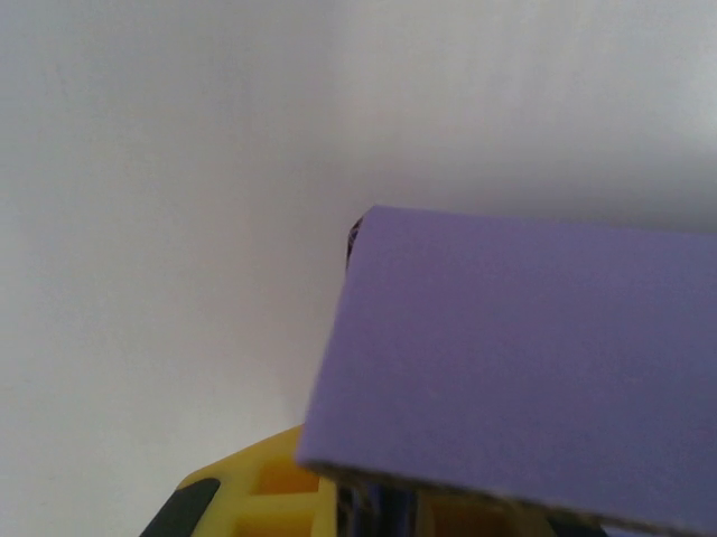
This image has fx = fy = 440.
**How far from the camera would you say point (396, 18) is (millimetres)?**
73 mm

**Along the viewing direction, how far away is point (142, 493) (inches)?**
6.4 in

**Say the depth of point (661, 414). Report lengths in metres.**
0.058 m

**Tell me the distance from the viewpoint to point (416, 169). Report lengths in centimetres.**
8.4 cm

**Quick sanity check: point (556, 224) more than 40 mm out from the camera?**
yes

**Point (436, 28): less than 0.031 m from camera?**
no

